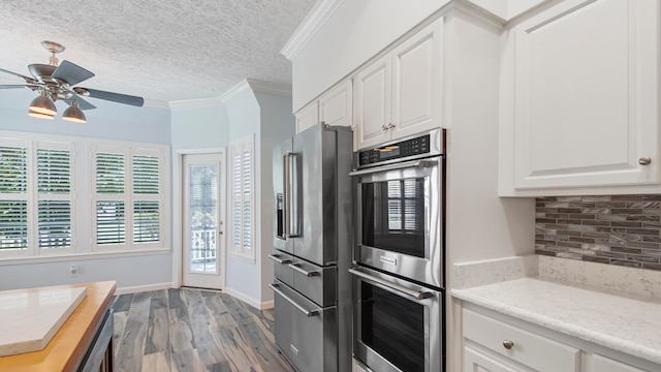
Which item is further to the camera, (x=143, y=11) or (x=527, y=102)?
(x=143, y=11)

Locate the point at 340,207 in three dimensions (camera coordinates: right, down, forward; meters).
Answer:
(0.06, 0.13, 2.03)

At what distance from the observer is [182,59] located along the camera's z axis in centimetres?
320

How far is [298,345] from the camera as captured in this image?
229cm

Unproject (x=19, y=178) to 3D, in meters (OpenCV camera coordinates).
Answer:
(-3.87, -0.10, 3.97)

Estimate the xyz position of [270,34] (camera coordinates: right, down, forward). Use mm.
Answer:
(-517, -1295, 2732)

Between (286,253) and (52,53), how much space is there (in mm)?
2843

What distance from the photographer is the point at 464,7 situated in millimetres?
1440

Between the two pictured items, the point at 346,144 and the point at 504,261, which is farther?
the point at 346,144

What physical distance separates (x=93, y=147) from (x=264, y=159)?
249 cm

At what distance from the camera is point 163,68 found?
343 centimetres

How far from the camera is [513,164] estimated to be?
5.02ft

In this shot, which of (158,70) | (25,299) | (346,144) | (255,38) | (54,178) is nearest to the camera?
(25,299)

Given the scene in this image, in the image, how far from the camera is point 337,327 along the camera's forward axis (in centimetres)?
200

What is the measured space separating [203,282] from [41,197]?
90.9 inches

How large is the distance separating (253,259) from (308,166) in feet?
7.36

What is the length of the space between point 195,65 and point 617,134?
137 inches

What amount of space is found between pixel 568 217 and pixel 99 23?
3455 mm

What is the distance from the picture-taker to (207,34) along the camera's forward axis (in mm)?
2715

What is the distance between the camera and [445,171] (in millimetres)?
1425

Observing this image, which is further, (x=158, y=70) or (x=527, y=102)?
(x=158, y=70)

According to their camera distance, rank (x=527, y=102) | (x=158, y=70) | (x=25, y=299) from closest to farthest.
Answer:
(x=25, y=299) < (x=527, y=102) < (x=158, y=70)

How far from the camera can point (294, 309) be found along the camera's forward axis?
2363mm
